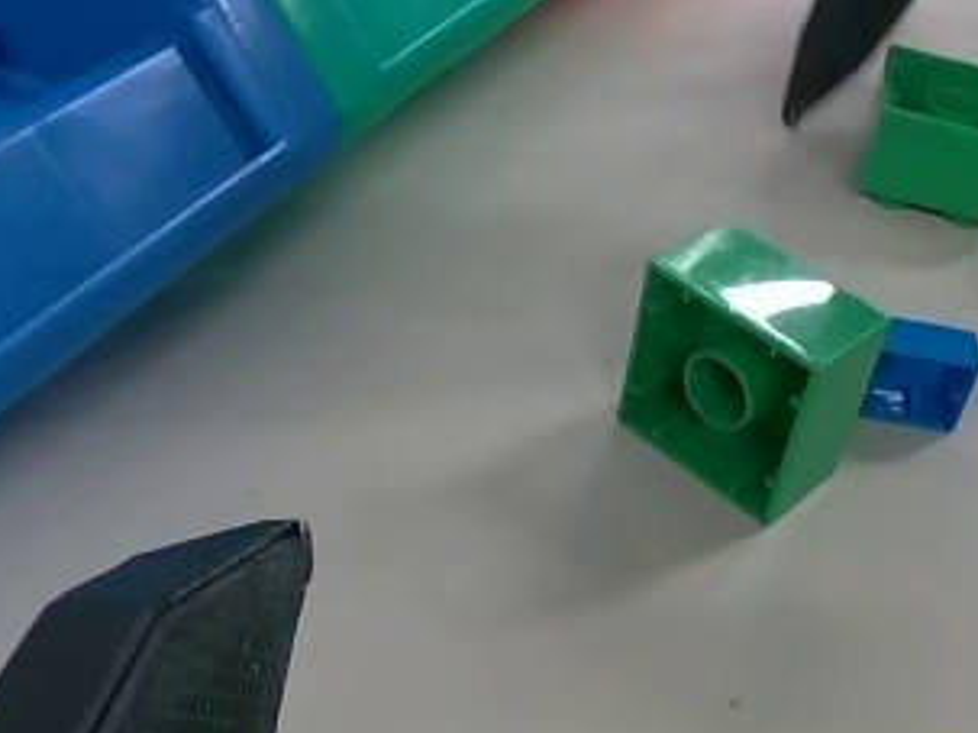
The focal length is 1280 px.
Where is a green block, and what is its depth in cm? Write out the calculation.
Location: (756, 356)
Opposite edges: (639, 306), (851, 435)
Size in pixels = √((851 − 639)² + (435 − 306)²) = 248 px
True size ≈ 3.9 cm
Depth = focal length × true size ÷ size in pixels = 1280 × 3.9 ÷ 248 = 20.1 cm
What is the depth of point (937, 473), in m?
0.216
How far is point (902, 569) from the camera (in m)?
0.200
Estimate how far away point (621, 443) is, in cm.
21.2
